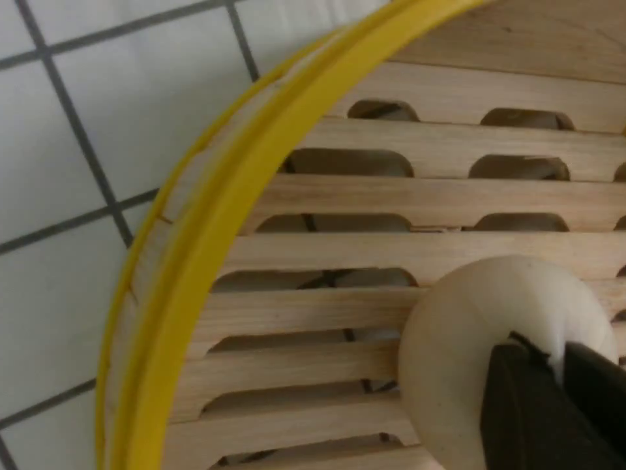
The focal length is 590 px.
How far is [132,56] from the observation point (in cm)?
15.4

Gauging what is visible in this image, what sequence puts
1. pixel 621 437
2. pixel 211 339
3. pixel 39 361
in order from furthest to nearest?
1. pixel 39 361
2. pixel 211 339
3. pixel 621 437

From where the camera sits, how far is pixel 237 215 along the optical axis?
0.10 metres

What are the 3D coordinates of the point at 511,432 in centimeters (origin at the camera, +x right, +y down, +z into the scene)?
(3.0, 3.0, 9.0)

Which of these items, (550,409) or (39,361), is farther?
(39,361)

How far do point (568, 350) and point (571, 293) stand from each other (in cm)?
1.3

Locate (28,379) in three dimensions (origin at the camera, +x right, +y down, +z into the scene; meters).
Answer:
(-0.073, 0.037, 0.150)

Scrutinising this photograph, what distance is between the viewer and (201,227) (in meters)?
0.10

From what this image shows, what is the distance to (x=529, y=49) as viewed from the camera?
148 mm

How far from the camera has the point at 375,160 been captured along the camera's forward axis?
0.480 feet

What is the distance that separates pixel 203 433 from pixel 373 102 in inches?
3.42

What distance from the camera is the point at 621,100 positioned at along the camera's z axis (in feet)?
0.53

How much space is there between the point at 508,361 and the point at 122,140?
0.11 meters

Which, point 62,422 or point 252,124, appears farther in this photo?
point 62,422

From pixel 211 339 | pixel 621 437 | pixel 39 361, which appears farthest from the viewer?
pixel 39 361

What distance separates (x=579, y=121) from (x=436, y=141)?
0.145 ft

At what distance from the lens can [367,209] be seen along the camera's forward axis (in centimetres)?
14.0

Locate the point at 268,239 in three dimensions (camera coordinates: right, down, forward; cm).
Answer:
(-1.0, 0.1, 13.2)

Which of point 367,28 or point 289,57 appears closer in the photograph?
point 367,28

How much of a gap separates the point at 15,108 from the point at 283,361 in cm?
9.0

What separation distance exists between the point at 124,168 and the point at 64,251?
0.03m

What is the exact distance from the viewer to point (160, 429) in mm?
97

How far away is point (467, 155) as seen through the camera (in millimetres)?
147
